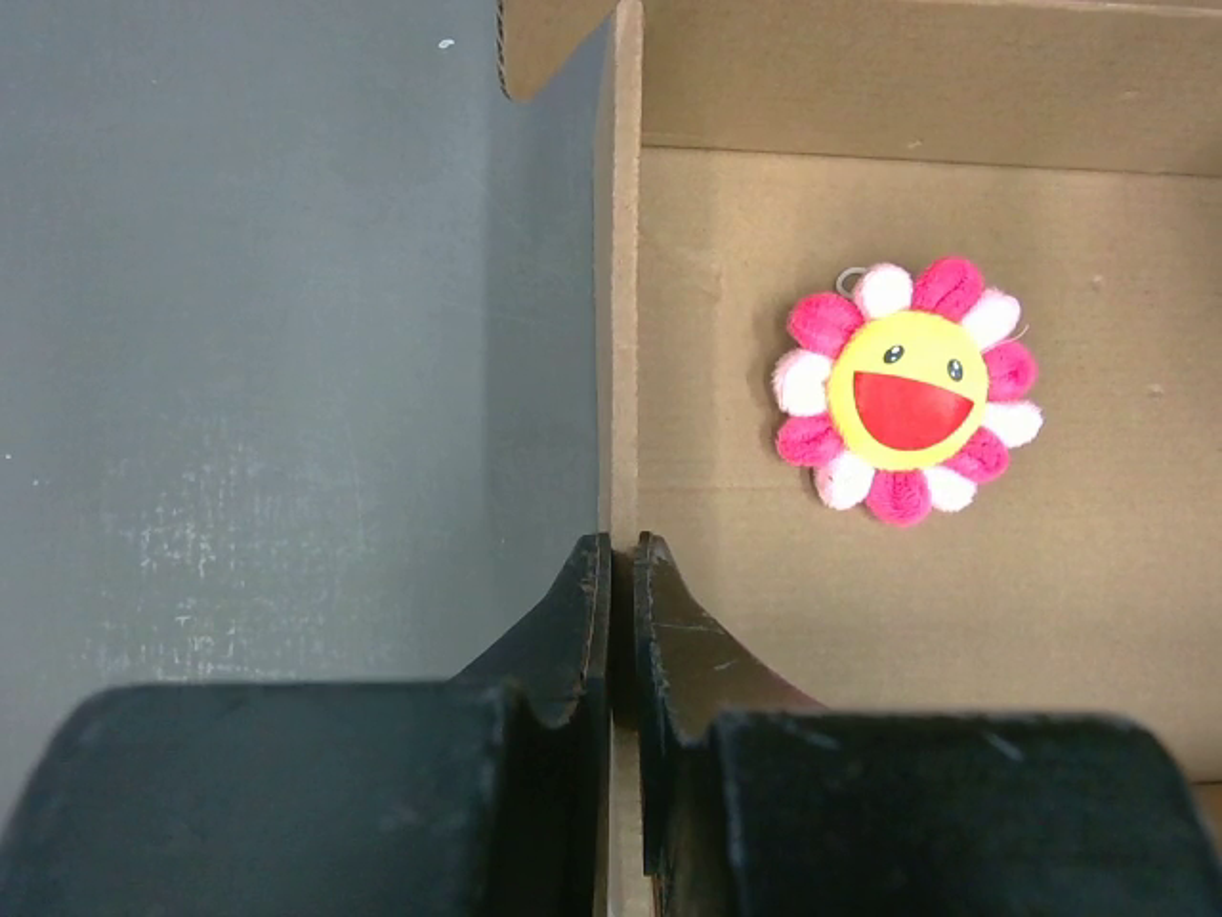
Looking at the picture, what's the actual width of the plush flower (inches)?
2.6
